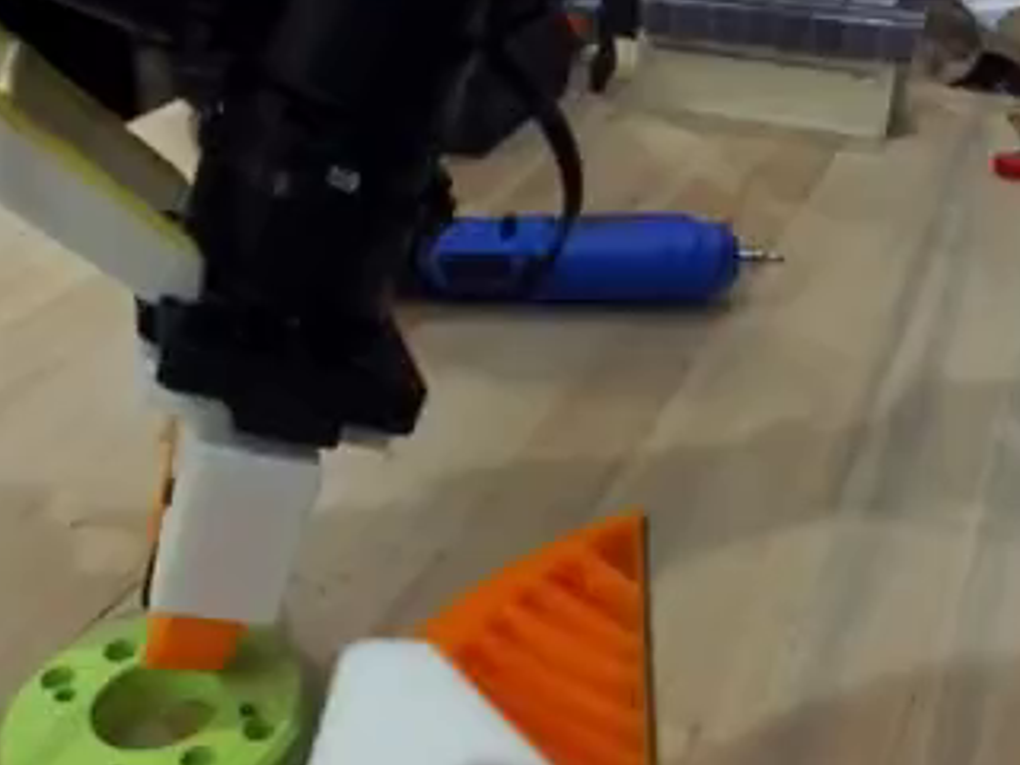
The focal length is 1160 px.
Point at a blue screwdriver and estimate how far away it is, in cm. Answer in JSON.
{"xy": [645, 259], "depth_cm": 57.9}
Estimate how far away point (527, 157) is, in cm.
77.1
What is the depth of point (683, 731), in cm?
37.8
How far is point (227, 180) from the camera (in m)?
0.298
